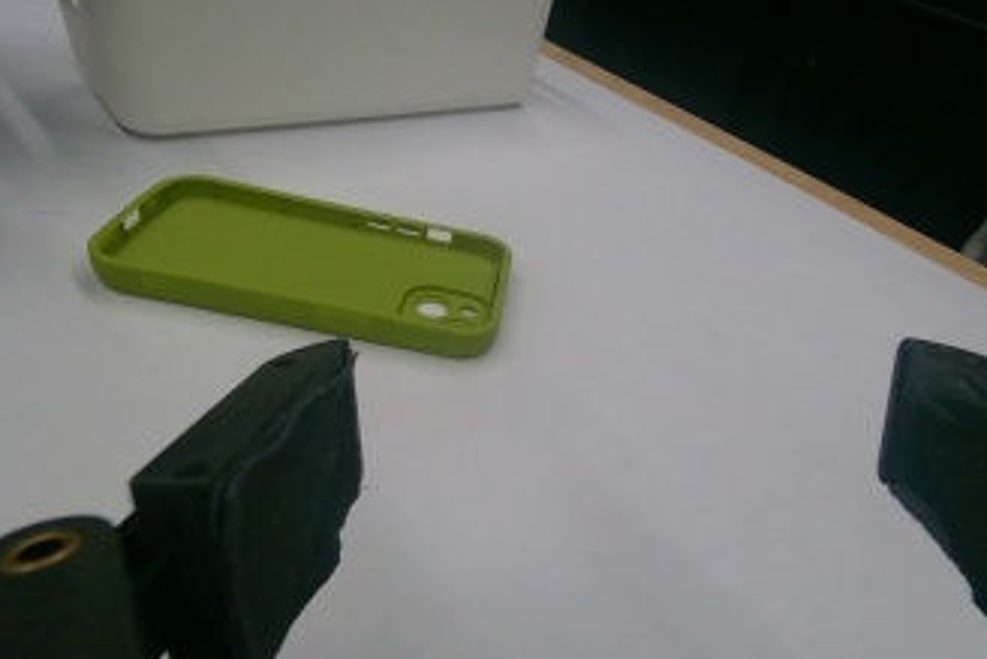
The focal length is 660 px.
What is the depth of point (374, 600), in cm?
17.0
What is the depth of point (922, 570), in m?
0.221
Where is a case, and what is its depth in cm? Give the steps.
Position in the image: (218, 245)
Opposite edges: (106, 222), (501, 301)
Span in the image = sqrt((501 - 106)**2 + (301 - 222)**2) = 403 px
Actual span ~ 15.6 cm
Depth = focal length * actual span / span in the image = 660 * 15.6 / 403 = 25.5 cm
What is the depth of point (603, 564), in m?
0.195
